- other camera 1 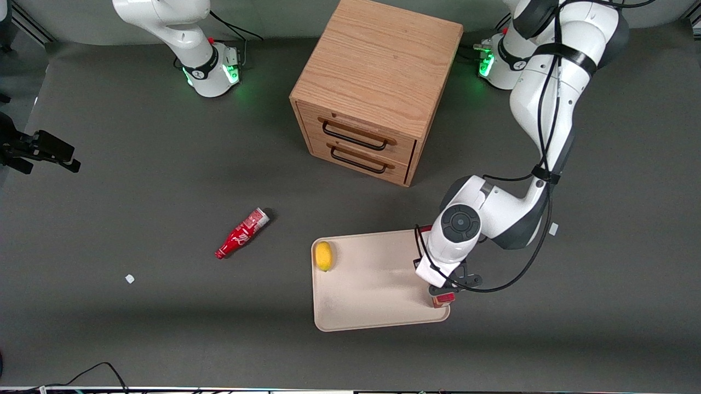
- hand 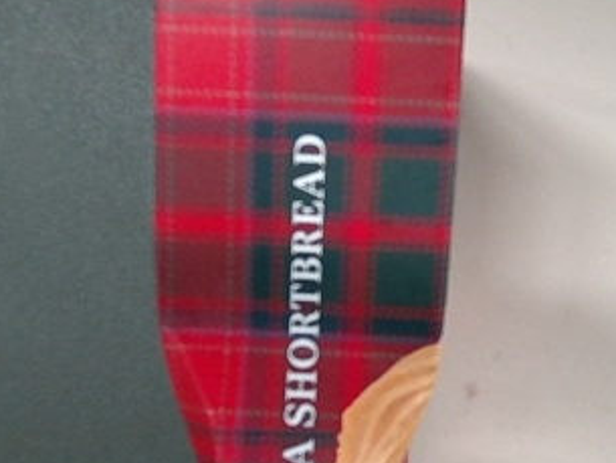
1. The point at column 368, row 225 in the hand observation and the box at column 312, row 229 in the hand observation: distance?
7 mm
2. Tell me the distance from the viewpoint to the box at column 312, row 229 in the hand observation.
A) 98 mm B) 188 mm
A
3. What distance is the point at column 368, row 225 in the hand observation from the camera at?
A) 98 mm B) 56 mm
A
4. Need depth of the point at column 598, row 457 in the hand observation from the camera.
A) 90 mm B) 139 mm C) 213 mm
C
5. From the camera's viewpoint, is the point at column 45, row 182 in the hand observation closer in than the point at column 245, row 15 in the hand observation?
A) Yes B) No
B
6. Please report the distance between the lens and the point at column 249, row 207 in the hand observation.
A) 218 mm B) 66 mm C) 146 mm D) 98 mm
D
